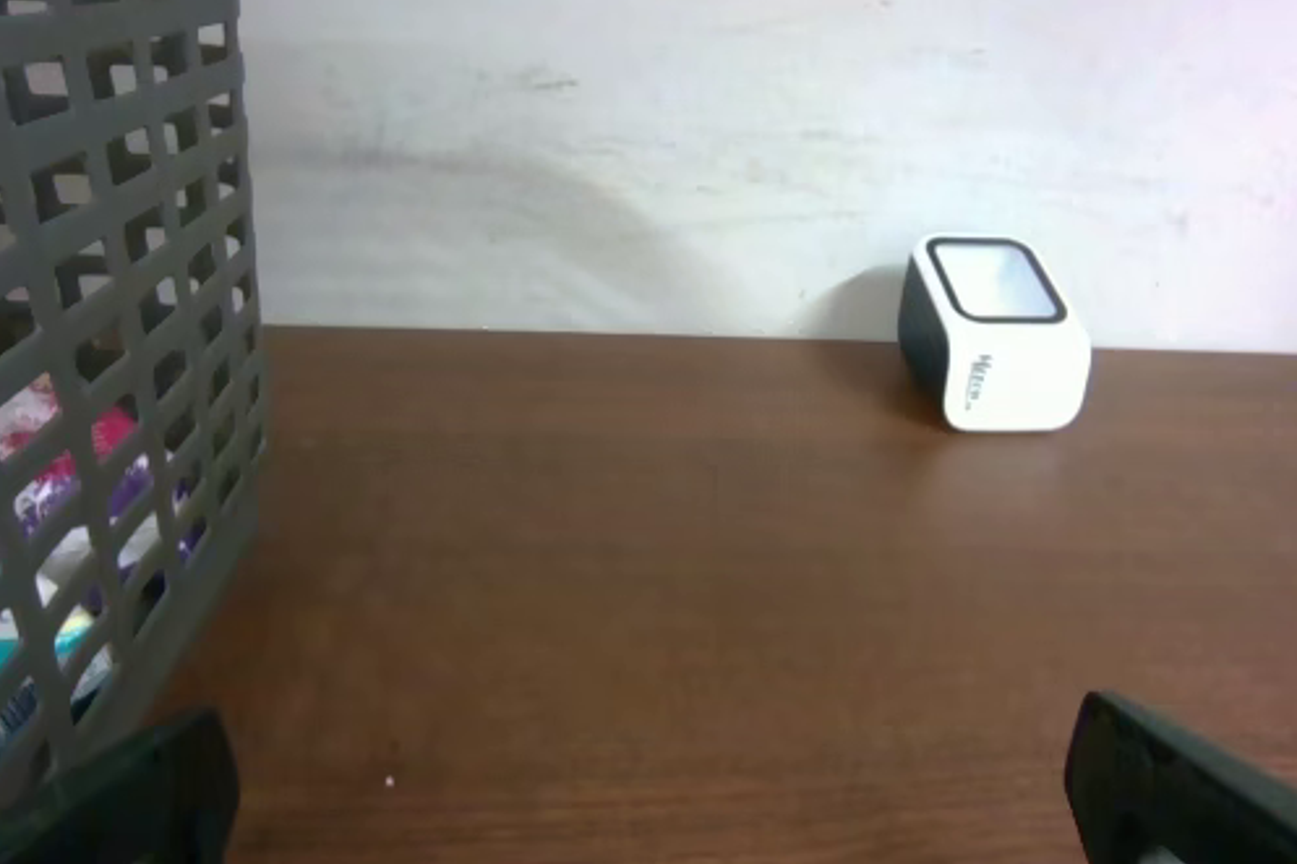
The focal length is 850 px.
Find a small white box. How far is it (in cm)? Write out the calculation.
Position in the image: (995, 340)
Edge pixels: (899, 334), (1086, 334)
Apparent size = 1086 − 899 = 187 px
True size ≈ 11.8 cm
Depth = focal length × true size / apparent size = 850 × 11.8 / 187 = 53.6 cm
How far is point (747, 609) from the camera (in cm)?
37.1
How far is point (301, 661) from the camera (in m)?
0.329
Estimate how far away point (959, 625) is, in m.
0.369
